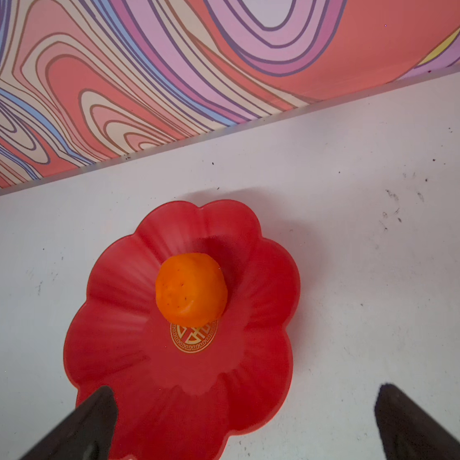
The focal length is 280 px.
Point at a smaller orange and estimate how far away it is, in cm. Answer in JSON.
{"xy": [190, 280], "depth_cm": 26.7}
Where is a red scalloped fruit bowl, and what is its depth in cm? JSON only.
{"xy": [201, 385], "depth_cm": 28.6}
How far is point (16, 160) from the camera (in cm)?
55.1
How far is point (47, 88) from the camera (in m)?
0.429
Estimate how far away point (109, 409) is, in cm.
9.0
